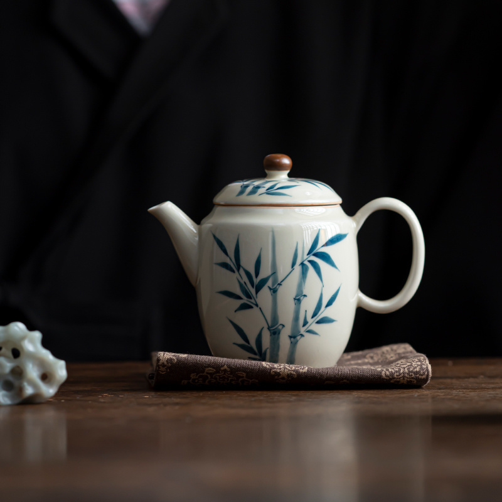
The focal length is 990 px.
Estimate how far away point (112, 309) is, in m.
0.673
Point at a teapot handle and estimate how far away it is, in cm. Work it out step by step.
Location: (415, 257)
Opposite edges: (393, 198), (395, 310)
Size in pixels = √((395 - 393)² + (310 - 198)²) = 112 px
Physical size ≈ 5.8 cm
Distance from the camera = focal length · physical size / size in pixels = 990 · 5.8 / 112 = 51.3 cm
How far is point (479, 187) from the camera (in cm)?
66.1
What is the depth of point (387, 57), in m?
0.673
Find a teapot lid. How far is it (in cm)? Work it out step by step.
Location: (277, 188)
Opposite edges: (213, 199), (332, 188)
Size in pixels = √((332 - 213)² + (199 - 188)²) = 120 px
Physical size ≈ 6.1 cm
Distance from the camera = focal length · physical size / size in pixels = 990 · 6.1 / 120 = 50.3 cm
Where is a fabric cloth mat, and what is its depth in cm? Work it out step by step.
Location: (293, 376)
Opposite edges: (147, 376), (428, 368)
Size in pixels = √((428 - 147)² + (376 - 368)²) = 281 px
Physical size ≈ 13.7 cm
Distance from the camera = focal length · physical size / size in pixels = 990 · 13.7 / 281 = 48.3 cm
